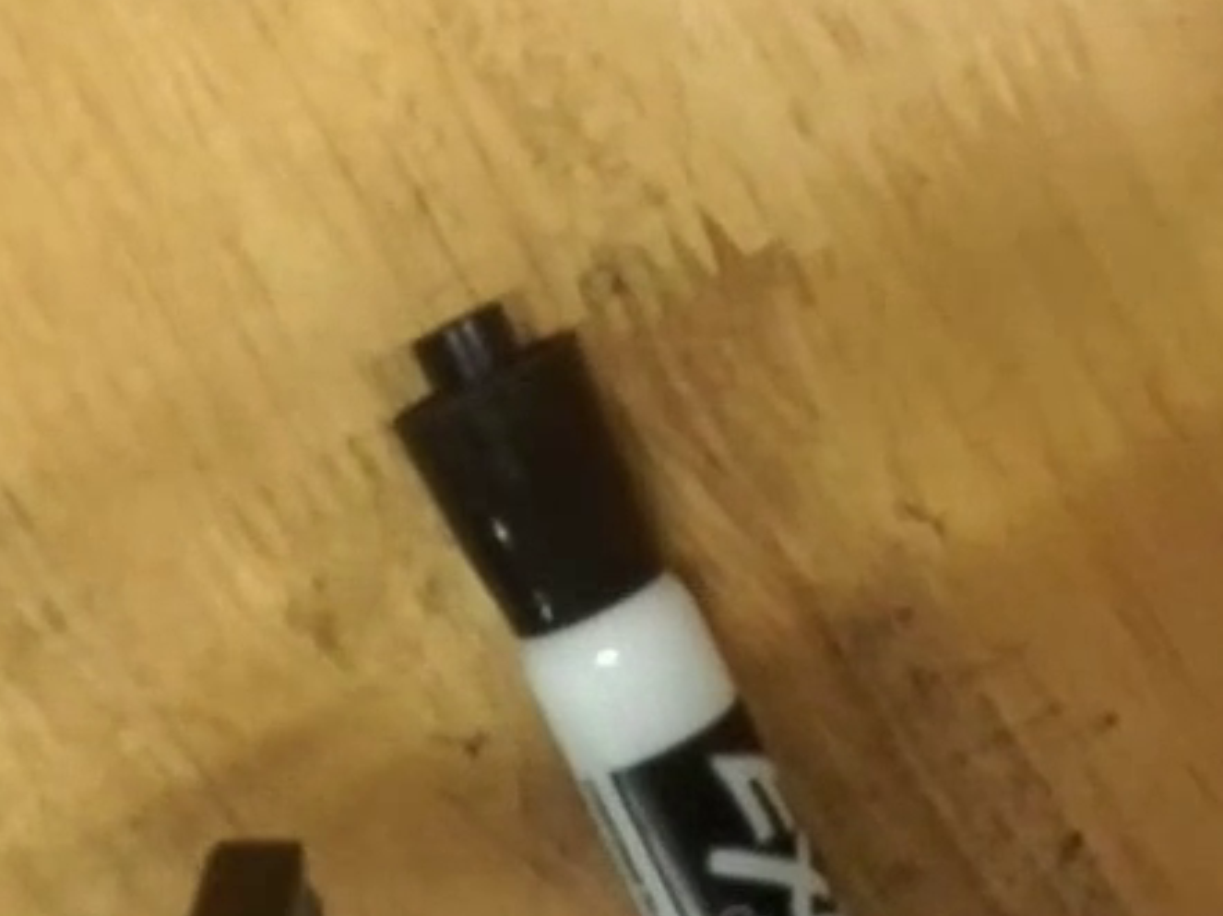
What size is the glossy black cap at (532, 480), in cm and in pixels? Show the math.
Physical size ≈ 2.8 cm
Opposite edges: (453, 322), (597, 609)
Apparent size = sqrt((597 - 453)^2 + (609 - 322)^2) = 321 px
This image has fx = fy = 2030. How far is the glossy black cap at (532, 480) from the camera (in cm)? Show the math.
Distance from the camera = focal length * physical size / apparent size = 2030 * 2.8 / 321 = 17.7 cm
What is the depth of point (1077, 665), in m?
0.192
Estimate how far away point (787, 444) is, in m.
0.189
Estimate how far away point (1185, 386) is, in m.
0.186
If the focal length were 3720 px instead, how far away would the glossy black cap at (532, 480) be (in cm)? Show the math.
Distance from the camera = focal length * physical size / apparent size = 3720 * 2.8 / 321 = 32.4 cm
